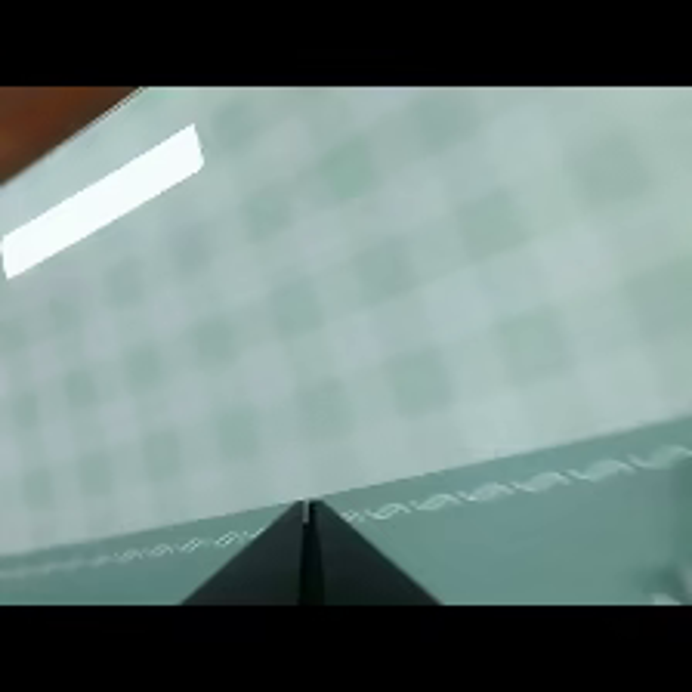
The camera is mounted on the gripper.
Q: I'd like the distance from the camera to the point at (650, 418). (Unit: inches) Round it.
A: 16 inches
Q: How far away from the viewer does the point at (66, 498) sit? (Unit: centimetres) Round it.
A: 65 centimetres
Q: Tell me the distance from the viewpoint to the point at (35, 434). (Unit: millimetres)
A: 673 millimetres
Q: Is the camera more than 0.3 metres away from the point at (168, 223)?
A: yes
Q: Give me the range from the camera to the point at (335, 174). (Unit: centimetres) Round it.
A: 52 centimetres
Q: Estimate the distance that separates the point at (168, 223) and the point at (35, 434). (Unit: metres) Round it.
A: 0.24 metres
